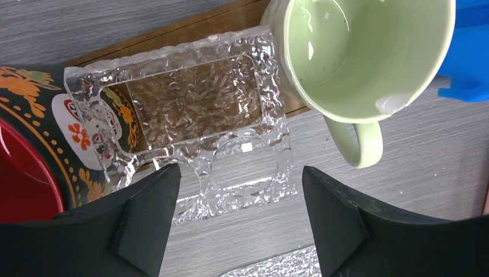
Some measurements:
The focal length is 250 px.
Lining my fingers up with the pale green mug seen at <362, 48> takes a sideways move of four inches right.
The approach-axis offset between the TCP and the pale green mug seen at <362, 48> is three inches.
The distance from the fingertips to the brown tray seen at <236, 17> is five inches.
